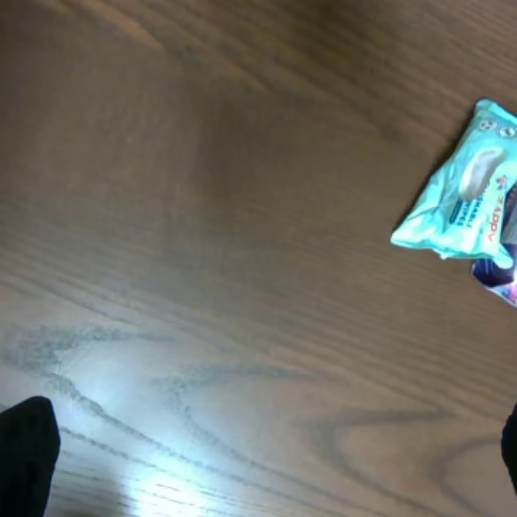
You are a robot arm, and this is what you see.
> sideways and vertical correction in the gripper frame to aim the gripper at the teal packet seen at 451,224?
right by 116mm, then down by 45mm
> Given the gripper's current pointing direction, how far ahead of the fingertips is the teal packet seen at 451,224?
223mm
